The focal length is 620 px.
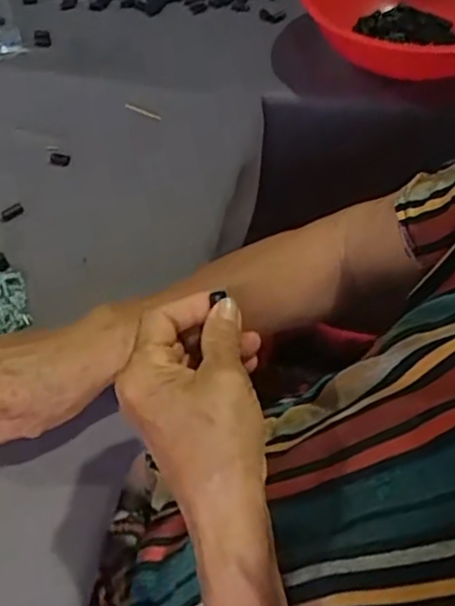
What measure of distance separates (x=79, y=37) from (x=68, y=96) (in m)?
0.156

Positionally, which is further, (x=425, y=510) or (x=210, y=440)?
(x=210, y=440)

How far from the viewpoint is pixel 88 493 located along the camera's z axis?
40.4 centimetres

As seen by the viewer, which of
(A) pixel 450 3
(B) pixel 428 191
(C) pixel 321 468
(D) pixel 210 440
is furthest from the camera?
(A) pixel 450 3

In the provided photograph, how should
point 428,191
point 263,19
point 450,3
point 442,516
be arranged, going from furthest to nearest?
point 263,19 → point 450,3 → point 428,191 → point 442,516

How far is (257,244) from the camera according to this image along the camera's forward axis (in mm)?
457

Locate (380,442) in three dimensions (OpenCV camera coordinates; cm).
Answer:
(7.1, 6.4, 30.1)

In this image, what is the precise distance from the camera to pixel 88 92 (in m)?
0.654

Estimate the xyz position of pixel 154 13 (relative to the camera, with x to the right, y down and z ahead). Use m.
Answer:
(-0.096, -0.380, 0.784)

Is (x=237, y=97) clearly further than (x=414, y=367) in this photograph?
Yes

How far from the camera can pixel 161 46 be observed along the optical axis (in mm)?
733

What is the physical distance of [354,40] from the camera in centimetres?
62.4

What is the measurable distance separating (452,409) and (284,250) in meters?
0.203

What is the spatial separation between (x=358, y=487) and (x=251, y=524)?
0.056 meters

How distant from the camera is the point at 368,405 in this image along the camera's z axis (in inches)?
12.63

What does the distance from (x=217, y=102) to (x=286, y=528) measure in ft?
1.606

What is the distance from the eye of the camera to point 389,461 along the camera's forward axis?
11.39 inches

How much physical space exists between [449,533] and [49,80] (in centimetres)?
62.9

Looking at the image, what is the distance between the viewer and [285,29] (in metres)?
0.737

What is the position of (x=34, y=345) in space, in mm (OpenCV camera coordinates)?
(-125, 27, 402)

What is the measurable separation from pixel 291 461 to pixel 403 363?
0.094m

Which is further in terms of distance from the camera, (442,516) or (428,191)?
(428,191)

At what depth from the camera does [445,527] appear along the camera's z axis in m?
0.242
